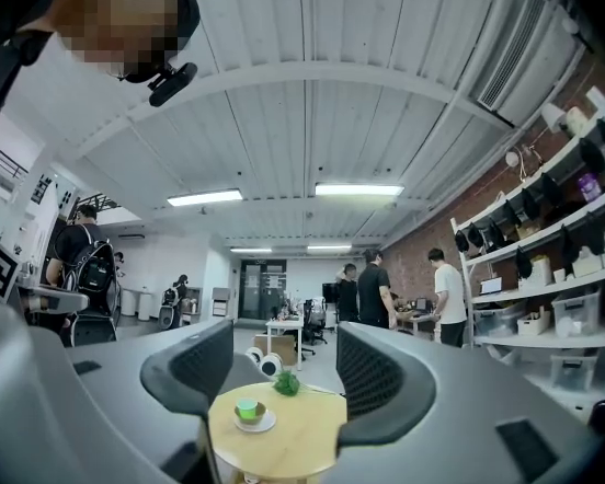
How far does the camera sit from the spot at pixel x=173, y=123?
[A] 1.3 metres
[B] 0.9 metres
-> [A] 1.3 metres
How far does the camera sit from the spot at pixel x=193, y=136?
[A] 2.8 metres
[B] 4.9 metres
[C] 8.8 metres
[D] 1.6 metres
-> [D] 1.6 metres
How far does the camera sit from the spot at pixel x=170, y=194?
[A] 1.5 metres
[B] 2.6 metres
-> [B] 2.6 metres
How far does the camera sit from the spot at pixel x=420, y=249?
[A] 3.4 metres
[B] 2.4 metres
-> [A] 3.4 metres
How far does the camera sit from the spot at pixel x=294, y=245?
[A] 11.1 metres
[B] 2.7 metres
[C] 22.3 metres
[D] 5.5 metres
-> [D] 5.5 metres
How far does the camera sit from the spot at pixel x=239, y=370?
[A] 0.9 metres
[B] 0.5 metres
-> [A] 0.9 metres
